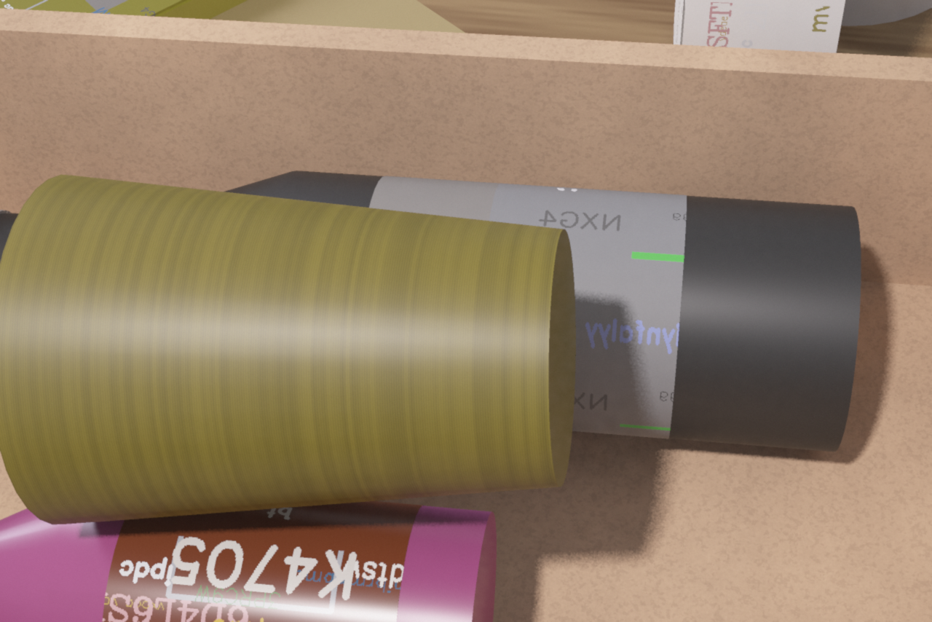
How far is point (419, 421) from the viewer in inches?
11.19

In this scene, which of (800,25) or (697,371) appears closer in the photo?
(697,371)

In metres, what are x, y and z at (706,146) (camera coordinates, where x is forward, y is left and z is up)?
(0.407, -0.062, 0.042)

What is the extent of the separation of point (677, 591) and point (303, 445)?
0.12 metres

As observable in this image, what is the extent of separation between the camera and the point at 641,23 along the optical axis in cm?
52.2

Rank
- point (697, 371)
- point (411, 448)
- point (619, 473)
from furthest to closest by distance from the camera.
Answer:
point (619, 473)
point (697, 371)
point (411, 448)

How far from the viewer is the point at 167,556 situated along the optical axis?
1.062 feet

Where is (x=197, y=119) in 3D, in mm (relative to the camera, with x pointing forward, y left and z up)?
(423, 72, 51)

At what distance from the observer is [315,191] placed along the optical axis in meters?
0.38

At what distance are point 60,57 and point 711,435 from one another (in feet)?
0.64

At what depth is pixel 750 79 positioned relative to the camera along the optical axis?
0.39 m

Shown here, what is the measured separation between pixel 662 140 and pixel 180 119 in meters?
0.13

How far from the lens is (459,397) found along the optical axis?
0.28 m

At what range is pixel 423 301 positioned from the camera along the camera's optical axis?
0.931 ft

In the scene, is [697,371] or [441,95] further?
[441,95]

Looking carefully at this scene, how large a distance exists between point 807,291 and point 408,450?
0.384ft

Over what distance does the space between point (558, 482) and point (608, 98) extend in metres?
0.13

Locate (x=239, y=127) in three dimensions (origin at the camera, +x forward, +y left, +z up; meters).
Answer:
(0.423, 0.061, 0.049)

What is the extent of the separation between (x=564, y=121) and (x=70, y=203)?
0.489ft

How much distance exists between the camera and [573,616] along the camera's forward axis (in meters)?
0.37

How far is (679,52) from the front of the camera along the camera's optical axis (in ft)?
1.29

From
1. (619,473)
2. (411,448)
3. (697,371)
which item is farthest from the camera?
(619,473)

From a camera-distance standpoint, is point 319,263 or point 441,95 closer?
point 319,263
